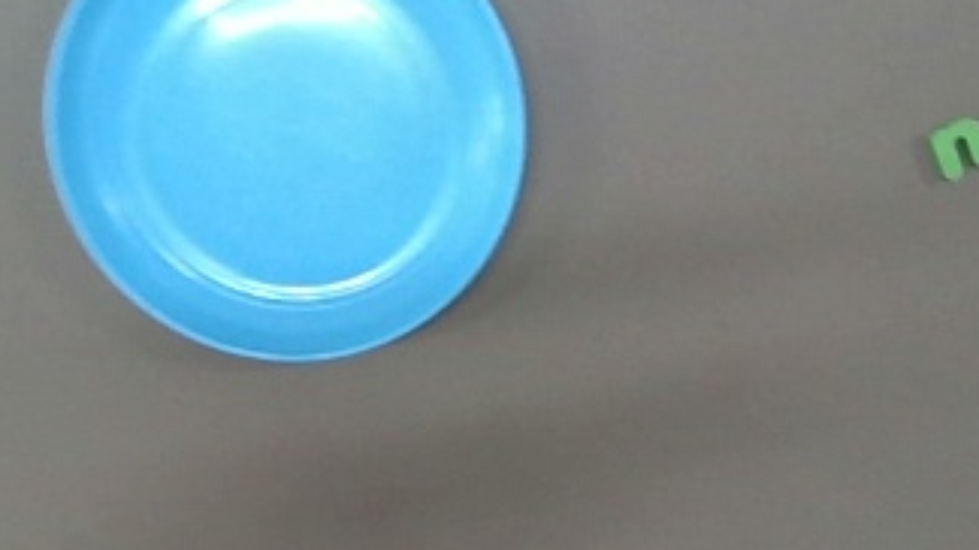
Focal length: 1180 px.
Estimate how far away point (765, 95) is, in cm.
51.3
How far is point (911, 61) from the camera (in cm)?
51.2
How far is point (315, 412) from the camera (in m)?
0.539
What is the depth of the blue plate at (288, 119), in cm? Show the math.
Physical span ≈ 19.7 cm
Opposite edges: (46, 120), (524, 120)
Span in pixels = 524 − 46 = 478 px
Depth = focal length × physical span ÷ span in pixels = 1180 × 19.7 ÷ 478 = 48.6 cm
